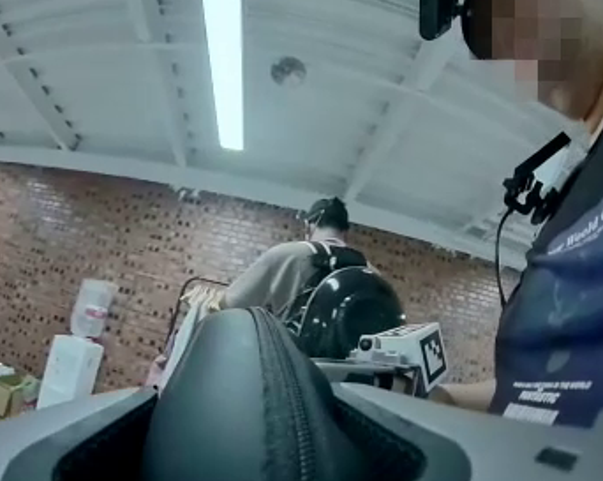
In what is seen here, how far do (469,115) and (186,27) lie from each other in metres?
1.91

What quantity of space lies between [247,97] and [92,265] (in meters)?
1.96

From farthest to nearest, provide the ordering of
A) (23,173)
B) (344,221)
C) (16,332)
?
1. (23,173)
2. (16,332)
3. (344,221)

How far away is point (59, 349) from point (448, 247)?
3589 millimetres

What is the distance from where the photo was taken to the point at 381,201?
2771 millimetres

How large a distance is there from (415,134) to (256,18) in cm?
142.9

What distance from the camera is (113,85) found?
1747 millimetres

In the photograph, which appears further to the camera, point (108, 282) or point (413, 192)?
point (413, 192)

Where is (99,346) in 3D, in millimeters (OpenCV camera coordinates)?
(-1537, 838, 1591)

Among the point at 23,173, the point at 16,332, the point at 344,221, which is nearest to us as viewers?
the point at 344,221

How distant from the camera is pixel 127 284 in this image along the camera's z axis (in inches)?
74.89

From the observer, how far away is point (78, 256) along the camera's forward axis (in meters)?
1.87

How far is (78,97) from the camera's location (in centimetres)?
180.8

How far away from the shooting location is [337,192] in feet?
8.92

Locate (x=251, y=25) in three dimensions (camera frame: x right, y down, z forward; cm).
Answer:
(-24.3, -133.9, 139.0)

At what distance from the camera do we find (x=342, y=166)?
255.0cm

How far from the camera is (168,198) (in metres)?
2.27

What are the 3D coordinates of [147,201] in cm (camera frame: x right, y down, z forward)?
(-143.1, -38.6, 221.3)

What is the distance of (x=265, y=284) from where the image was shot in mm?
930

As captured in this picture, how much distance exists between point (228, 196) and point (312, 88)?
3.916ft

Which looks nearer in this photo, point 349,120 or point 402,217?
point 349,120

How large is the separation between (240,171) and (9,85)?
2.69 m

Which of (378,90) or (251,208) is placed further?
(251,208)
